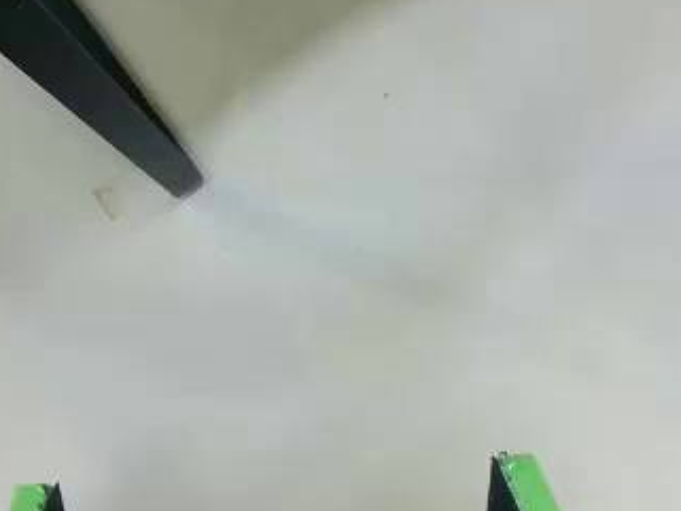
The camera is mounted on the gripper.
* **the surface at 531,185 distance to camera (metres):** 0.25
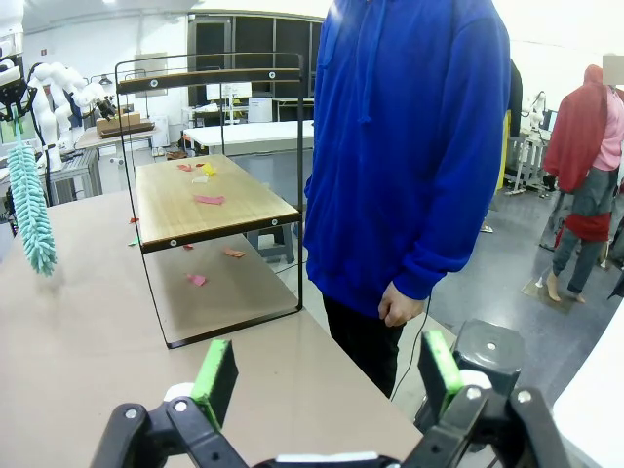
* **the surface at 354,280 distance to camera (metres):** 0.70
